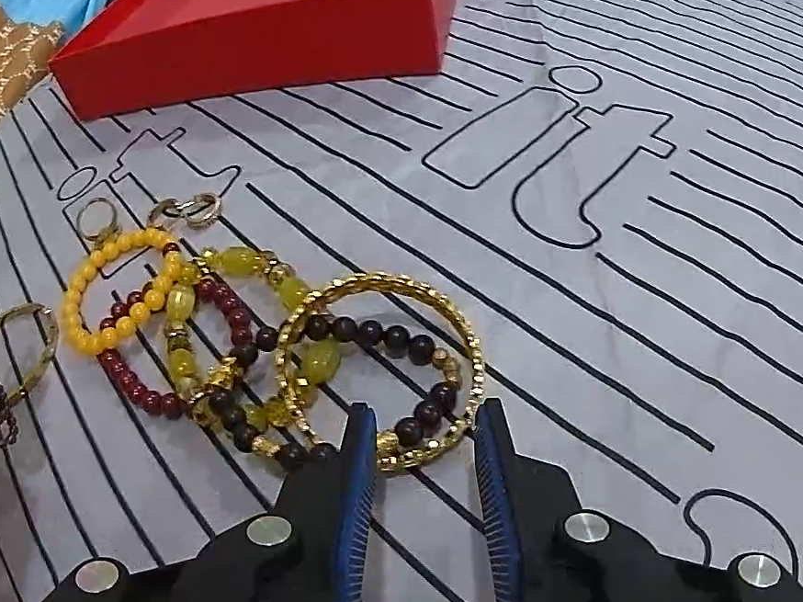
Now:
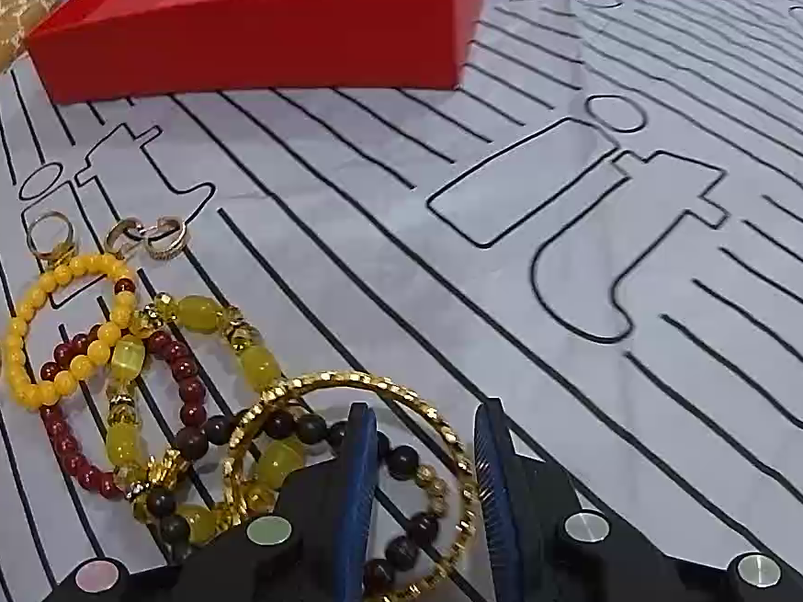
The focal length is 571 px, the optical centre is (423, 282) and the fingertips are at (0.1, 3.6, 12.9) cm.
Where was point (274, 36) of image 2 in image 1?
[278, 42]
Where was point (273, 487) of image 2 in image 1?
[315, 383]
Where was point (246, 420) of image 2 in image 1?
[288, 329]
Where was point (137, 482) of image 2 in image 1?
[198, 391]
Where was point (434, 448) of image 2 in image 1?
[445, 337]
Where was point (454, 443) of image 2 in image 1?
[461, 326]
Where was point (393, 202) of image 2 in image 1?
[395, 163]
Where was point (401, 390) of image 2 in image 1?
[416, 286]
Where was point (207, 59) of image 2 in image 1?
[218, 67]
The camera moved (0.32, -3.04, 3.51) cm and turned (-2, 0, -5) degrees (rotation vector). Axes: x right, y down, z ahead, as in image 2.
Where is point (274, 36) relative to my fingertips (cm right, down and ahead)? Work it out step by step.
Match in image 1: (278, 42)
Lens distortion: too large to triangulate
Depth ~ 22.4 cm
Right of the camera ~ -6.4 cm
Down from the camera ~ -10.6 cm
Offset = (right, down, depth) - fingertips = (-6.4, -10.6, 22.4) - (0.1, 3.6, 12.9) = (-6.5, -14.2, 9.5) cm
If I closed now, would that point be between the fingertips? no
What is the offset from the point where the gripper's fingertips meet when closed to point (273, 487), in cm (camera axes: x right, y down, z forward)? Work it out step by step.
Match in image 1: (315, 383)
Lens distortion: too large to triangulate
Depth ~ 13.0 cm
Right of the camera ~ -3.7 cm
Down from the camera ~ 5.0 cm
Offset = (right, down, depth) - fingertips = (-3.7, 5.0, 13.0) - (0.1, 3.6, 12.9) = (-3.8, 1.4, 0.1) cm
If I closed now, would that point be between the fingertips? maybe
